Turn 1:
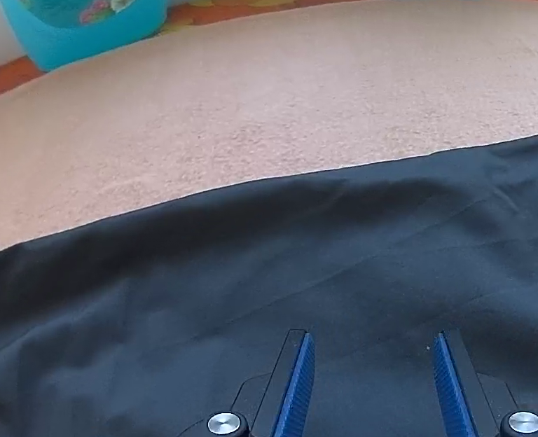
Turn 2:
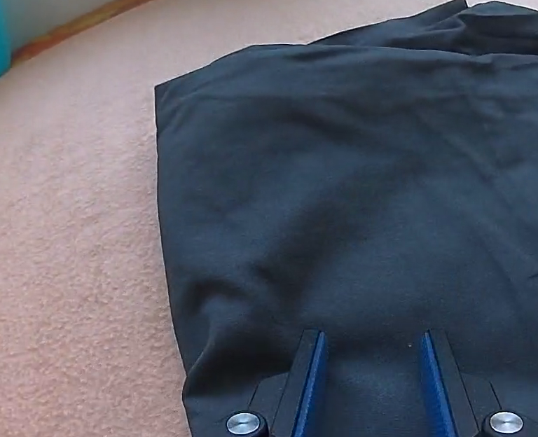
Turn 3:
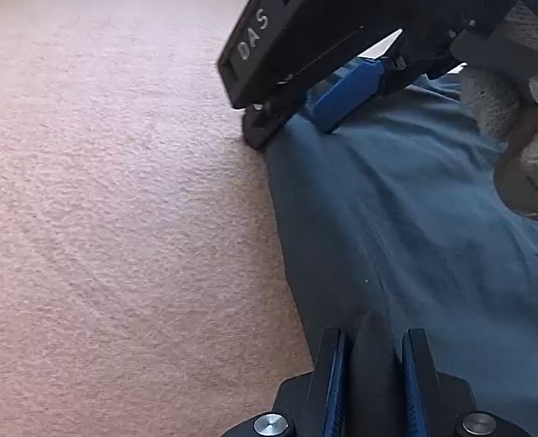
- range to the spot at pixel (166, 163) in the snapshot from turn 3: 181 mm
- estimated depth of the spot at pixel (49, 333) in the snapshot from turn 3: 118 mm
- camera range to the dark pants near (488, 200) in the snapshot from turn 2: 143 mm
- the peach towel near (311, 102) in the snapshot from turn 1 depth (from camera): 238 mm
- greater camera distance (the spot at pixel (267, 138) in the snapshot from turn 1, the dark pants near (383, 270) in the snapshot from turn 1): the spot at pixel (267, 138) in the snapshot from turn 1
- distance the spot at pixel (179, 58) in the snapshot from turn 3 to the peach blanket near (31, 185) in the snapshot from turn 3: 131 mm
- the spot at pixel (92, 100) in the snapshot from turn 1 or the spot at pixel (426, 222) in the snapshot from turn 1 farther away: the spot at pixel (92, 100) in the snapshot from turn 1
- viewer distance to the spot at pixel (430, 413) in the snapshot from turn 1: 114 mm
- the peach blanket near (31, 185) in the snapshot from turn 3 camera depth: 155 mm
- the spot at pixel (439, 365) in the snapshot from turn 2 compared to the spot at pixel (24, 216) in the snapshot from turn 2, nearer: the spot at pixel (439, 365) in the snapshot from turn 2
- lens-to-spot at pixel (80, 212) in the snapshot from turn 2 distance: 186 mm
